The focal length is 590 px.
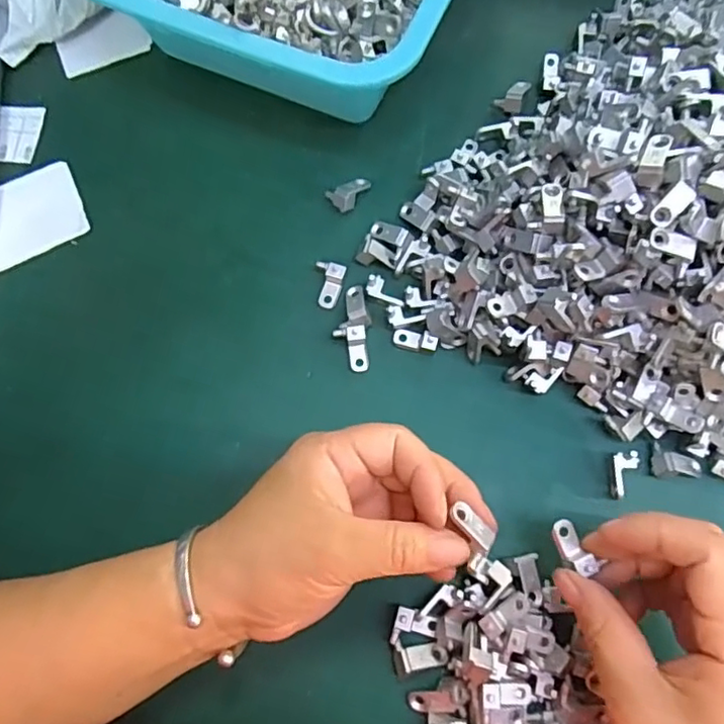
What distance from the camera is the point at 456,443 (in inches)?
12.16

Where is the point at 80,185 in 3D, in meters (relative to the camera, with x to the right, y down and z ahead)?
(-0.162, -0.102, 0.341)

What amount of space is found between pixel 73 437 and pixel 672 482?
1.004 ft

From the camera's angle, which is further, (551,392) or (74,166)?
(74,166)

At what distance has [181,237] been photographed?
0.333 meters

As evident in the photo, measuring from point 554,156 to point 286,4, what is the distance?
0.152 meters

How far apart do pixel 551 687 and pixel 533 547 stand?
0.060 meters

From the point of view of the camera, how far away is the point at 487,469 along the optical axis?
30.4cm

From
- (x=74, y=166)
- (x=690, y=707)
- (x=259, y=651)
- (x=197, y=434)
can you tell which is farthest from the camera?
(x=74, y=166)

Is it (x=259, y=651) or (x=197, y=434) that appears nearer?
(x=259, y=651)

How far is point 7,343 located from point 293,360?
0.512 ft

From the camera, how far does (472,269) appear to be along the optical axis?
294 mm

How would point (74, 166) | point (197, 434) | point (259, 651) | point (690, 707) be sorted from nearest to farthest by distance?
point (690, 707), point (259, 651), point (197, 434), point (74, 166)

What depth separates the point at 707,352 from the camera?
0.875ft

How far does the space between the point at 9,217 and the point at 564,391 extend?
325mm

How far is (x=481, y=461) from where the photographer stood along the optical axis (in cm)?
30.6

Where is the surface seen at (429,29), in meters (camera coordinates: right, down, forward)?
(0.032, -0.159, 0.284)

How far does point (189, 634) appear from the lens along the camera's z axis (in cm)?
23.5

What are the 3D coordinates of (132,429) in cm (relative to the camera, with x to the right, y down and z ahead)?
(-11.8, 3.5, 30.5)

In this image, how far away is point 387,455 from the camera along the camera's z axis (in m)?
0.248

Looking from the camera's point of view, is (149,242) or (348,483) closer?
(348,483)

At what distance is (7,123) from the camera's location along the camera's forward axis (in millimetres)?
351

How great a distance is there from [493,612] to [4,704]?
0.200 metres
